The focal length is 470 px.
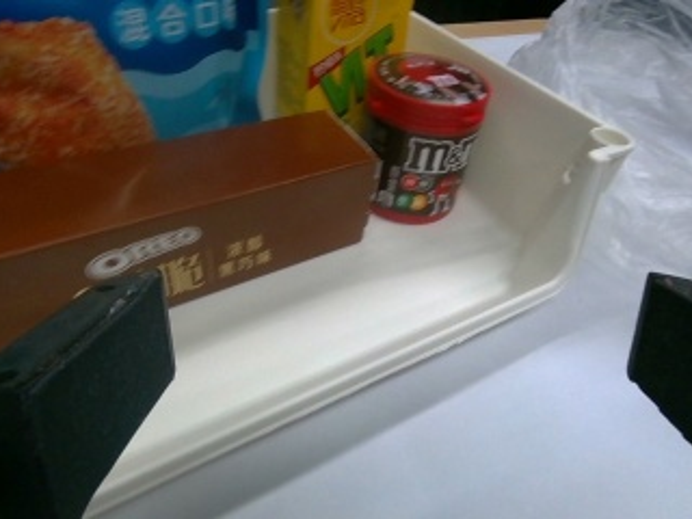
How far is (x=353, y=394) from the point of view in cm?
19.0

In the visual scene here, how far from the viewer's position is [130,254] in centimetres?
17.7

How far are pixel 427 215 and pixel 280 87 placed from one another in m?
0.118

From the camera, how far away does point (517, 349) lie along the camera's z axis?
21.6 cm

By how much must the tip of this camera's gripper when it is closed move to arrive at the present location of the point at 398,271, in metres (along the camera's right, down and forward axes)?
(0.016, -0.001, 0.130)

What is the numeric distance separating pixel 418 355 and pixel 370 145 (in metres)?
0.123

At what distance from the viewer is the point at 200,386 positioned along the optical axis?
0.184 metres

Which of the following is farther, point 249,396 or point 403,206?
point 403,206

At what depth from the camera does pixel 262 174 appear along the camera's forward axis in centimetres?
19.8

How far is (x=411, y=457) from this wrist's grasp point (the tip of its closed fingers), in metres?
0.090

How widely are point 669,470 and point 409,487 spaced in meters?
0.106

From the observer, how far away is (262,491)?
6.26 inches

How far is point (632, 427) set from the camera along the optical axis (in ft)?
0.634

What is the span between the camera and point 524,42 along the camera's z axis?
0.547m

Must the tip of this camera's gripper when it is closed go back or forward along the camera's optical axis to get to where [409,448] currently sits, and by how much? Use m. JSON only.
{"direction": "forward", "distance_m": 0.063}

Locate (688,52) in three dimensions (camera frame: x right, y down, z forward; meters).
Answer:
(0.276, -0.166, 0.369)

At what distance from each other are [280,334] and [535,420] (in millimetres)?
113

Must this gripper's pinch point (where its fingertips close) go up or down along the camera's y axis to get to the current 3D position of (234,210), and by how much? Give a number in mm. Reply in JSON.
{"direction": "up", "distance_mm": 27}

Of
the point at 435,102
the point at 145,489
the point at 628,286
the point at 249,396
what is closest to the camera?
the point at 145,489

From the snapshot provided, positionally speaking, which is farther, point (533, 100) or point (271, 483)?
point (533, 100)

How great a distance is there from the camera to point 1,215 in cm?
16.5

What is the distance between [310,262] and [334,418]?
0.084m

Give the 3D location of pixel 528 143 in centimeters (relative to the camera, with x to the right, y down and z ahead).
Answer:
(9.7, -6.1, 24.6)

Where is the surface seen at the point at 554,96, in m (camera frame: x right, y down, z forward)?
(0.103, -0.081, 0.229)

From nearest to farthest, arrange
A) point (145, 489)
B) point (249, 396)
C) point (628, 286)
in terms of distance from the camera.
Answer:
1. point (145, 489)
2. point (249, 396)
3. point (628, 286)

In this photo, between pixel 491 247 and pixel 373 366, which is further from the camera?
pixel 491 247

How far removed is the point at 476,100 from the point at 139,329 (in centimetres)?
20.0
